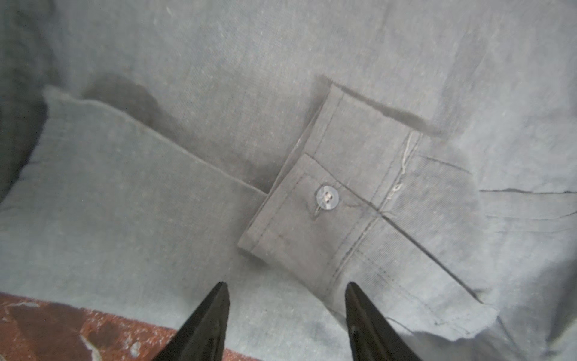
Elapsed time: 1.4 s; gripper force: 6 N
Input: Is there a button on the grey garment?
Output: Yes, a small round button is on it.
Input: What distance separates the spot at column 325, row 56 from the camera? A rough figure will do. Reply in plain English.
Output: From the lens, the spot at column 325, row 56 is about 11 centimetres away.
Input: Give the depth of the buttoned cuff at column 328, row 200 relative to the camera. A rough figure will do. Reply in plain English.
Output: From the viewpoint of this photo, the buttoned cuff at column 328, row 200 is 11 centimetres away.
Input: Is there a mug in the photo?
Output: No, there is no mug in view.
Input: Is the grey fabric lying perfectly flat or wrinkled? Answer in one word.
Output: Wrinkled
Input: From the camera's point of view, is the spot at column 188, row 47 or the spot at column 477, row 338 farther away? Reply in plain English.
Output: Seen from the camera, of the spot at column 477, row 338 and the spot at column 188, row 47 the further one is the spot at column 477, row 338.
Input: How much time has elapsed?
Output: 1.4 s
